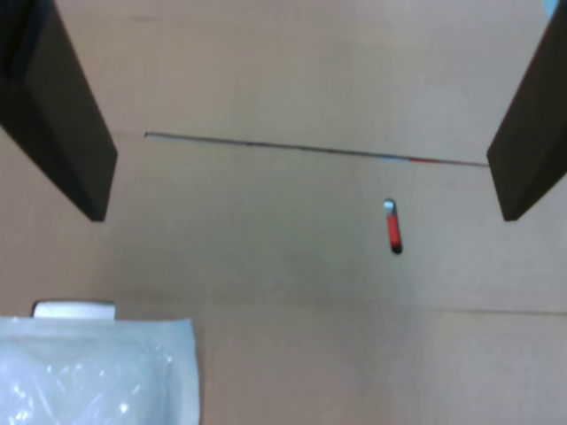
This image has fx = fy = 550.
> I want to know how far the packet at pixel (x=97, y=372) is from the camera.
16 cm.
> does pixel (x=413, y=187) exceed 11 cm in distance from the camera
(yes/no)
Yes.
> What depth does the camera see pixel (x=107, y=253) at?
21 cm.
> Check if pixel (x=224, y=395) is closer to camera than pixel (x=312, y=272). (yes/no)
Yes.
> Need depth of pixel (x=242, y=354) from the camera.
20 cm.
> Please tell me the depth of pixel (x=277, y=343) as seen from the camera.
20 cm.
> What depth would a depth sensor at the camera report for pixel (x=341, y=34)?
30 cm.
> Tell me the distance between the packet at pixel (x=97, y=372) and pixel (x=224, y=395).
5 cm.
